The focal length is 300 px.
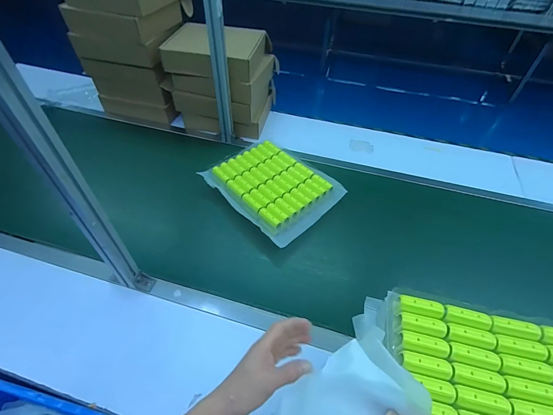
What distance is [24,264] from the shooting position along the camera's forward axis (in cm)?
97.6

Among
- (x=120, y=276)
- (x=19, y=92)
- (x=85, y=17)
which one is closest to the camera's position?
(x=19, y=92)

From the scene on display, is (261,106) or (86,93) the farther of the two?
(86,93)

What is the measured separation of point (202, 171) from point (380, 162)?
719 millimetres

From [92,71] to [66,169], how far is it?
0.971 m

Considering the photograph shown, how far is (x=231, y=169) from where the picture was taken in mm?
1007

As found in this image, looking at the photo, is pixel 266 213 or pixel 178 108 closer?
pixel 266 213

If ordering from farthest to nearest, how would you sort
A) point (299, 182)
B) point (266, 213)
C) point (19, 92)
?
point (299, 182), point (266, 213), point (19, 92)

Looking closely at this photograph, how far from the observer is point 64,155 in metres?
0.500

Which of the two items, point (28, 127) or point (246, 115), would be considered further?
point (246, 115)

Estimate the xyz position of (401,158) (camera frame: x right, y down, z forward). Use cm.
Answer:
(52.3, -20.6, 125.5)

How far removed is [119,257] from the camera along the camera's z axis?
0.706m

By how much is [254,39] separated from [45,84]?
39.00 inches

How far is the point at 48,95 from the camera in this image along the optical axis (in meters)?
1.382

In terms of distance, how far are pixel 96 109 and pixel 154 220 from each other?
2.993 ft

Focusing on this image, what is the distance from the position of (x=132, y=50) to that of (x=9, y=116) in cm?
103.3

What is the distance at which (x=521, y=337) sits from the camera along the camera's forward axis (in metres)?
0.509

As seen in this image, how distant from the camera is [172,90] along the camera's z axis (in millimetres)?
1164

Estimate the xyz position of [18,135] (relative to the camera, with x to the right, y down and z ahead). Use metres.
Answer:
(-0.374, -0.105, 0.436)

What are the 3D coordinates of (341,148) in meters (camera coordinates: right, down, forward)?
(0.271, -0.246, 1.248)

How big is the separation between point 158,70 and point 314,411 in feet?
3.974

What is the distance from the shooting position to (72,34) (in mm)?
1101

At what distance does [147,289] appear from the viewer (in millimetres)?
795
